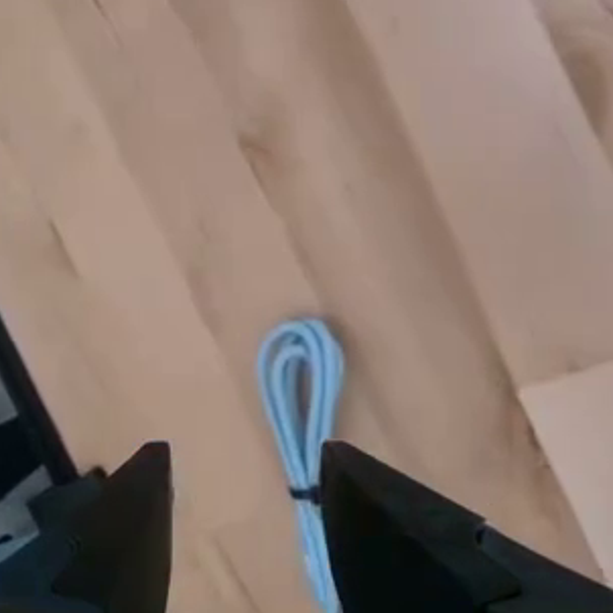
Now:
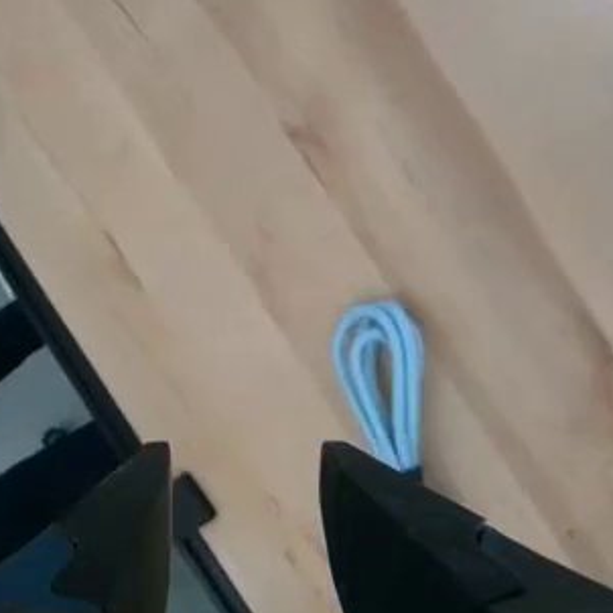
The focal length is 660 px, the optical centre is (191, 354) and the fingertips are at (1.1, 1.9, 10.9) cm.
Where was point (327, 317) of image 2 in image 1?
[256, 327]
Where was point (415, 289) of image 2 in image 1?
[342, 308]
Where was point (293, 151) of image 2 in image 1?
[241, 159]
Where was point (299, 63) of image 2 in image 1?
[255, 73]
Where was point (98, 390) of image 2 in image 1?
[22, 380]
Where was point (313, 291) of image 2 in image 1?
[245, 299]
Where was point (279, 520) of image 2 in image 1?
[189, 523]
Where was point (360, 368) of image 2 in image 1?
[281, 381]
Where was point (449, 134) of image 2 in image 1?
[392, 164]
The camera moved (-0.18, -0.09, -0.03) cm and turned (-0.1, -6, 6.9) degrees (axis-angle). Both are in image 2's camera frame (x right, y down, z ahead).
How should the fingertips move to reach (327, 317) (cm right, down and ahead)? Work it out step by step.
Same point in image 1: (256, 327)
Lens distortion: small
Without the rotation = (256, 327) rotated by (0.1, 6, -6.9) degrees = (323, 313)
Shift in x = 323 - 327 = -4 px, too small to triangulate
Depth ≈ 24.1 cm
Right of the camera = (x - centre x) × depth / focal length = (327 - 191) × 24.1 / 660 = 5.0 cm
Down from the camera = (y - centre y) × depth / focal length = (317 - 354) × 24.1 / 660 = -1.4 cm
Offset = (right, down, depth) - fingertips = (5.0, -1.4, 24.1) - (1.1, 1.9, 10.9) = (3.9, -3.3, 13.2) cm
If I closed now, would that point be between the fingertips? no
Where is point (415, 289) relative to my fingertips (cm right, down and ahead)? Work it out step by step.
Same point in image 1: (342, 308)
Lens distortion: small
Without the rotation = (342, 308) rotated by (0.1, 6, -6.9) degrees = (410, 283)
Shift in y = 283 - 289 = -6 px, too small to triangulate
Depth ≈ 21.9 cm
Right of the camera = (x - centre x) × depth / focal length = (415 - 191) × 21.9 / 660 = 7.4 cm
Down from the camera = (y - centre y) × depth / focal length = (289 - 354) × 21.9 / 660 = -2.2 cm
Offset = (right, down, depth) - fingertips = (7.4, -2.2, 21.9) - (1.1, 1.9, 10.9) = (6.3, -4.1, 11.0) cm
If I closed now, would that point be between the fingertips? no
